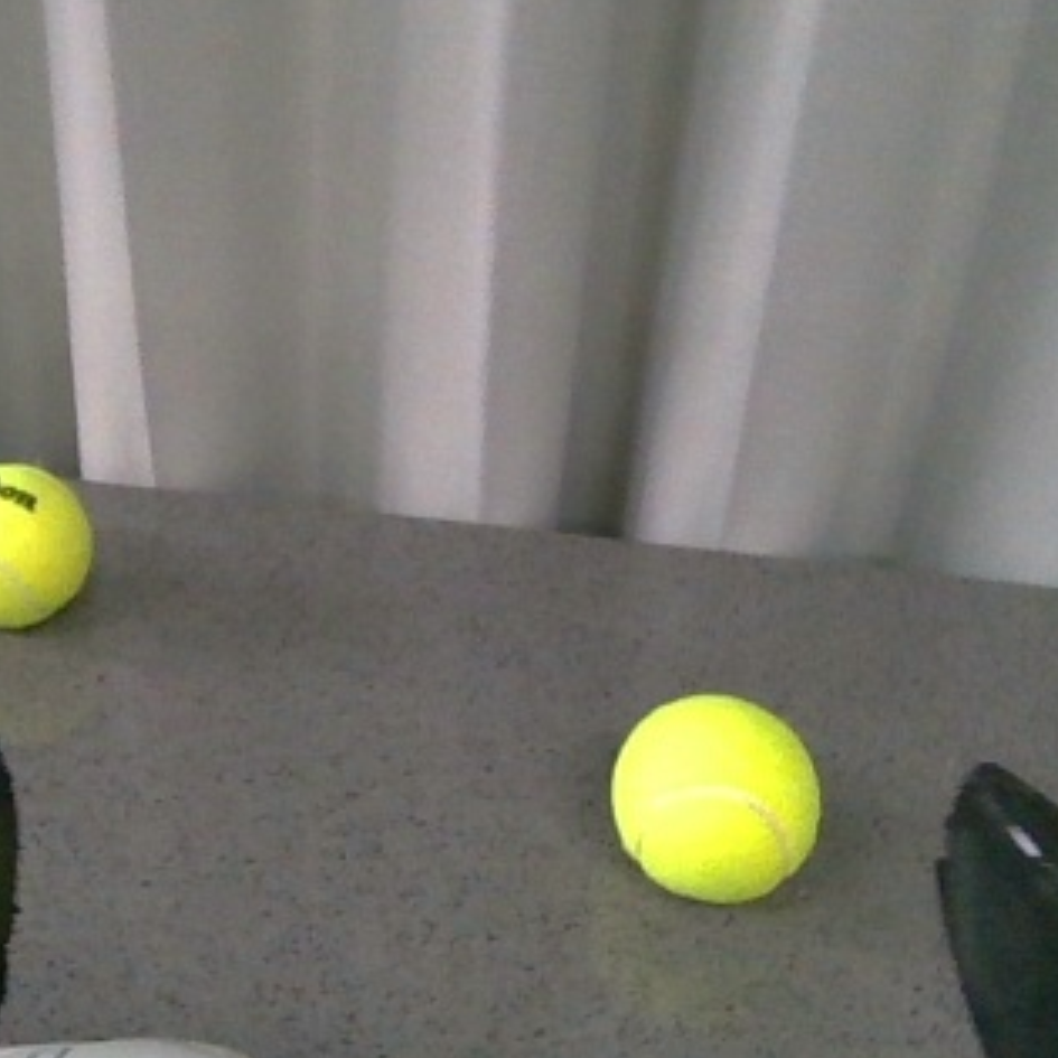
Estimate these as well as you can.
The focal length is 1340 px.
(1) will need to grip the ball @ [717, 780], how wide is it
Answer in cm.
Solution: 6.6 centimeters
